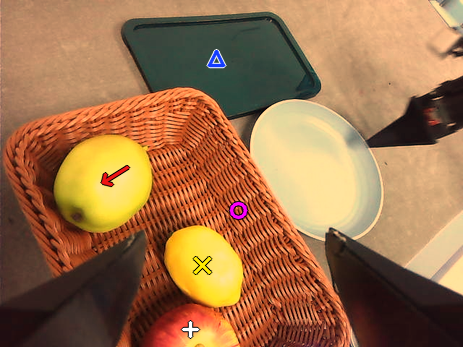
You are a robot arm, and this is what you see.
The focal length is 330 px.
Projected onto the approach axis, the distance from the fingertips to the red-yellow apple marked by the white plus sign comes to 3.0 inches.
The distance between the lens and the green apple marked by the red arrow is 9.8 inches.
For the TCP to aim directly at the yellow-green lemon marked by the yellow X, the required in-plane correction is 1.1 inches to the left and 3.6 inches down.
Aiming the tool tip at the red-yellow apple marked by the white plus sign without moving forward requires 1.4 inches to the left and 4.9 inches down.
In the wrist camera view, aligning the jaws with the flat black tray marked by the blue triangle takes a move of 1.1 inches to the left and 2.5 inches up.
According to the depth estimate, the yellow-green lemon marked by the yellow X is 10.5 inches from the camera.
